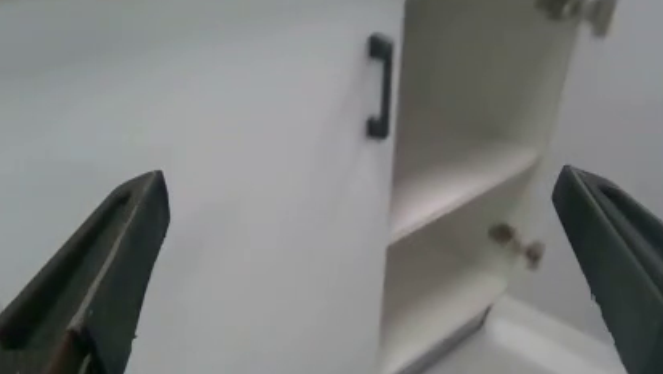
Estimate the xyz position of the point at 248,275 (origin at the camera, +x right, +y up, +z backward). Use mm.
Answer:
(-81, -84, -493)

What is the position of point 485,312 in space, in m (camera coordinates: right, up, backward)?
(0.309, -0.254, -1.053)

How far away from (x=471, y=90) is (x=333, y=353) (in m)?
0.525

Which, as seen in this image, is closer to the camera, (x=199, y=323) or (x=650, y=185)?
(x=199, y=323)

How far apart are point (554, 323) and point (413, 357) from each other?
0.968ft

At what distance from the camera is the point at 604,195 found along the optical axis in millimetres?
111

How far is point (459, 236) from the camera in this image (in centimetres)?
104.4

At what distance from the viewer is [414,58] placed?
3.272 feet

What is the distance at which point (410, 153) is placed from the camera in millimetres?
905

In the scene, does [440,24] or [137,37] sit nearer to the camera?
[137,37]

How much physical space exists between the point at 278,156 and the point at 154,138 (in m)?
0.116

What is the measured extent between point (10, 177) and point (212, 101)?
0.144 m

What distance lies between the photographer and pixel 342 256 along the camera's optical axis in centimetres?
58.1

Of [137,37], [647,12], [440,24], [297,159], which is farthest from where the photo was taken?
[440,24]

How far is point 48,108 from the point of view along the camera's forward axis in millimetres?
319

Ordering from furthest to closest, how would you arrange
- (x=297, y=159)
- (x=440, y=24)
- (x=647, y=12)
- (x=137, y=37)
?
(x=440, y=24) > (x=647, y=12) > (x=297, y=159) > (x=137, y=37)

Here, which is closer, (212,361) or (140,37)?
(140,37)

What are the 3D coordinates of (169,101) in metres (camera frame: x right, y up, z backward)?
(-0.116, 0.060, -0.370)

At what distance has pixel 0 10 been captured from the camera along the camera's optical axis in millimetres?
282

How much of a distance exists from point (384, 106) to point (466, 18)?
1.509ft

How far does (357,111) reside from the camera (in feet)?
1.642

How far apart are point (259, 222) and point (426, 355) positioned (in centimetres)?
55.4

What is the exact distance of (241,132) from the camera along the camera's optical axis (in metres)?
0.422
